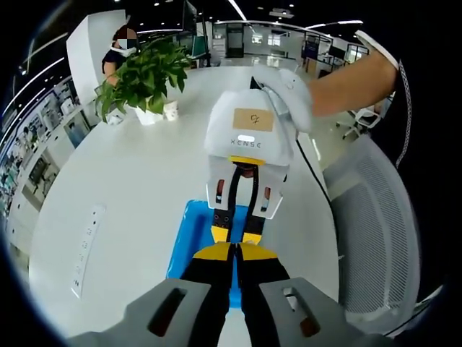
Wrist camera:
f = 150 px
If the two vertical halves of the frame changed places, would the potted plant be found to the left of the centre line?
No

Would taping a card over the left half of the image leave the potted plant mostly uncovered?
No

